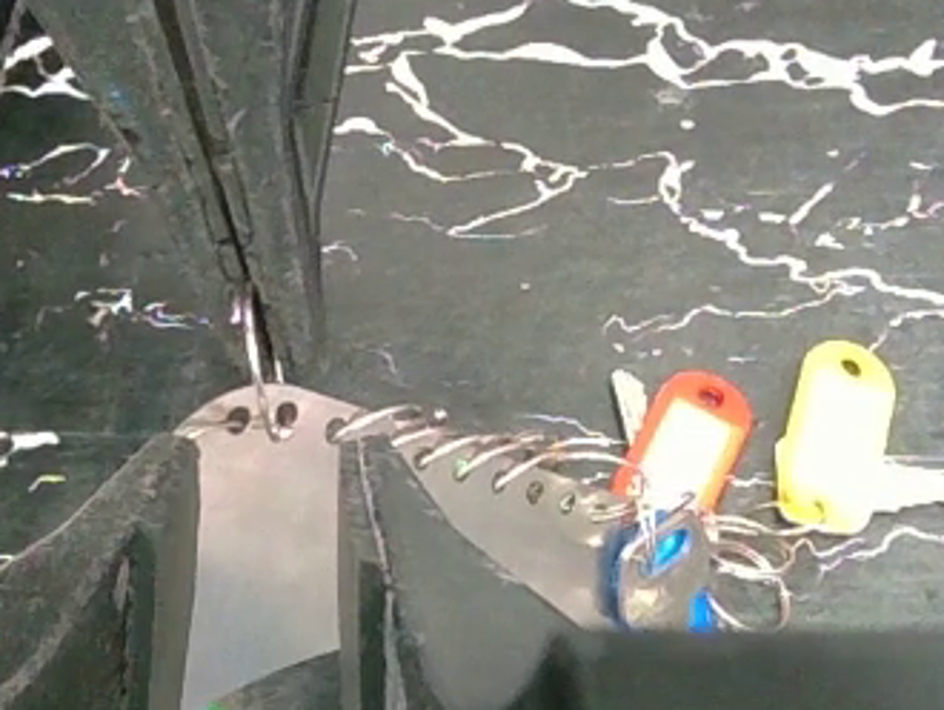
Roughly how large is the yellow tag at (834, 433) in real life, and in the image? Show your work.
Real span ≈ 4.5 cm
Edges: (815, 525), (853, 346)
Apparent span = √((853 − 815)² + (525 − 346)²) = 183 px
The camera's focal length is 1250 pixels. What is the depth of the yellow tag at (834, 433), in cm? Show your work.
Depth = focal length × real span / apparent span = 1250 × 4.5 / 183 = 30.7 cm
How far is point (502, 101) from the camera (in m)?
0.36
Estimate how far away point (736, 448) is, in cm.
28.8
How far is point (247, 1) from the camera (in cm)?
15.5
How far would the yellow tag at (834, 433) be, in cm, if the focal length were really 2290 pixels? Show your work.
Depth = focal length × real span / apparent span = 2290 × 4.5 / 183 = 56.3 cm
